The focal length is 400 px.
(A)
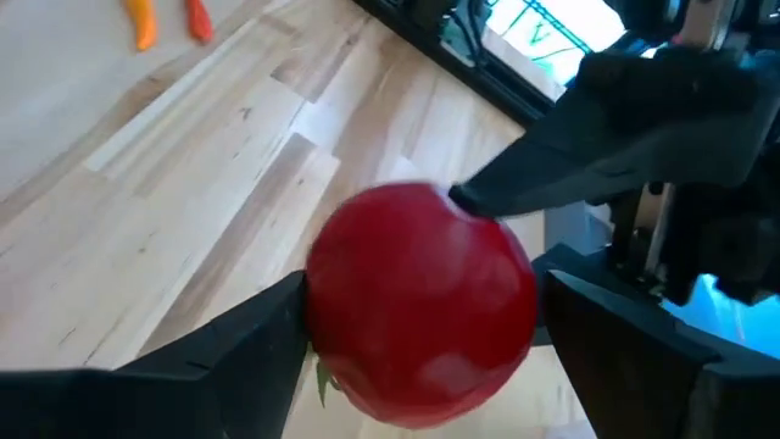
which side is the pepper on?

left

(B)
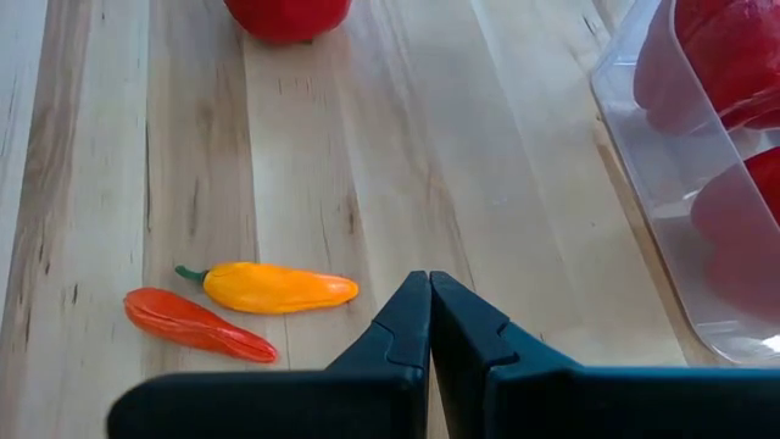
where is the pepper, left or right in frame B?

left

